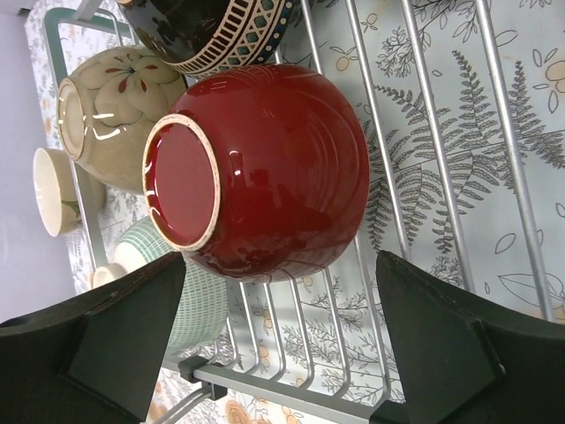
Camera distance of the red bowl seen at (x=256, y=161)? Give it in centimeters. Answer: 13.1 centimeters
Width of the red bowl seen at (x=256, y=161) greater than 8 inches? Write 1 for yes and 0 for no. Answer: 0
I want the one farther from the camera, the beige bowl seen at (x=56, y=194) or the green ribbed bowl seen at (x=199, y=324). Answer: the beige bowl
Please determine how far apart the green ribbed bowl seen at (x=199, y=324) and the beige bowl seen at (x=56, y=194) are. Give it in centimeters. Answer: 31.7 centimeters
